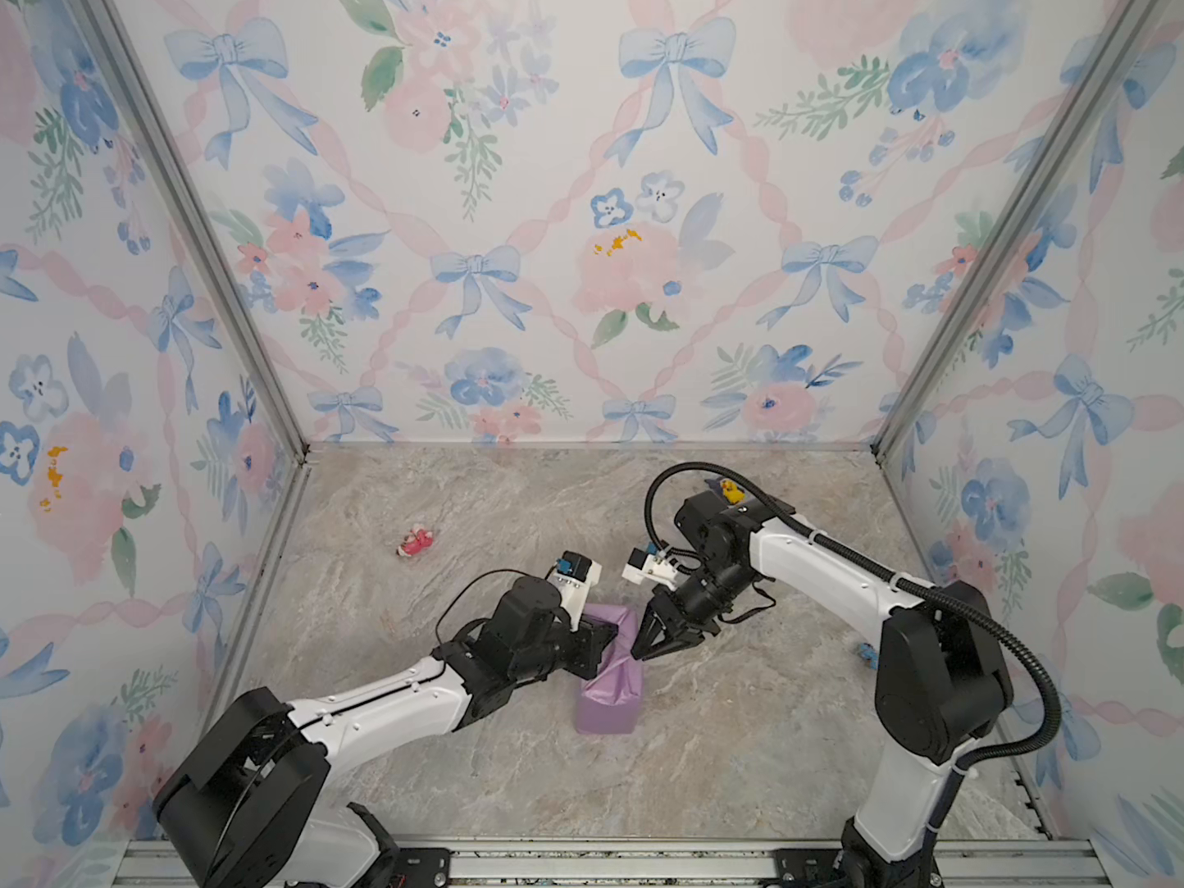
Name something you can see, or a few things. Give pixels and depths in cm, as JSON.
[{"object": "red pink toy figure", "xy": [416, 539], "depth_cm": 106.2}, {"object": "aluminium base rail frame", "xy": [1052, 885], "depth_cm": 77.4}]
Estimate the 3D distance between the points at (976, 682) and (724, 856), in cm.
43.1
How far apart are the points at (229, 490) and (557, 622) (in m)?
0.65
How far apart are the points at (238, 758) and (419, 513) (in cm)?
71.3
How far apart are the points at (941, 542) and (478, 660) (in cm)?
91.1
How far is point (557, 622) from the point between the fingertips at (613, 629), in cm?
10.9
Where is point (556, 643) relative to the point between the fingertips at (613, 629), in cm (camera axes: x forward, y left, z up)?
-10.9, 7.8, 0.4
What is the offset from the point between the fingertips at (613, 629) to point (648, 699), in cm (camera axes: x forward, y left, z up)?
7.8, -6.0, -11.9
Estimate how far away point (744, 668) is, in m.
0.95
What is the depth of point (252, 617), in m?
1.02
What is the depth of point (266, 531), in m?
1.17
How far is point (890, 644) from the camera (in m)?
0.50
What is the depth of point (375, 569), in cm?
106.1
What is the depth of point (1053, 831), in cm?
84.5
